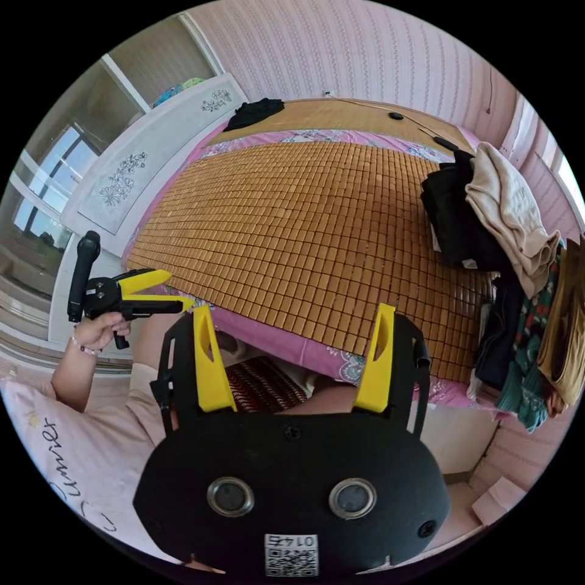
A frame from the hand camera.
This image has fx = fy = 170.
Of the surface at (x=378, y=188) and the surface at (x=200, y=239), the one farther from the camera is the surface at (x=200, y=239).
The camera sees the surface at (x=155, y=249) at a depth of 688 mm.
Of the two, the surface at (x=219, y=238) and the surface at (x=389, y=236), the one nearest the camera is the surface at (x=389, y=236).
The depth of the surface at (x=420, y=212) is 442 mm.
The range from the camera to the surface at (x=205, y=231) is 611 mm.
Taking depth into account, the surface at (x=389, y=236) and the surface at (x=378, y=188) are 218 mm apart.
